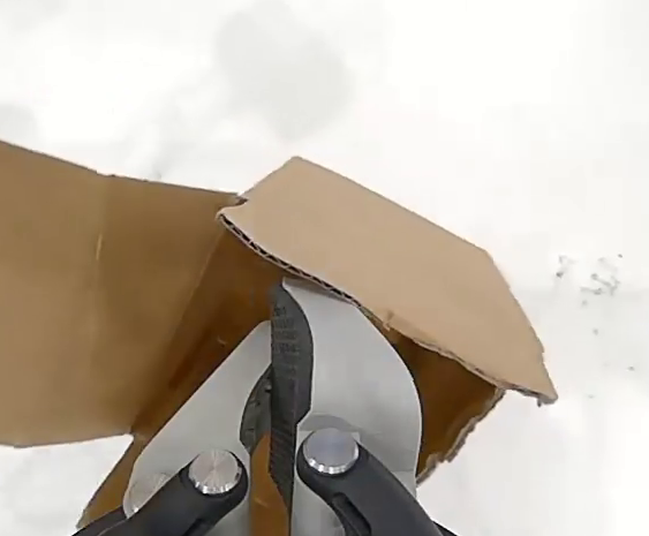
From where this photo was taken, how far away is the surface at (22, 39)?
11.6 inches, roughly.
What's the distance from my viewpoint to the surface at (432, 52)?
About 9.8 inches.
Give an estimate of the distance between the surface at (22, 39) and the surface at (476, 157).
Around 9.6 inches.
Are the camera and the surface at (399, 362) separated by more than 9 inches?
No
In three-dimensional space, how far apart are the surface at (62, 503) and the surface at (130, 367)?
That's roughly 7.9 inches.
What distance is the surface at (476, 157) from the camera at?
It's 9.5 inches away.
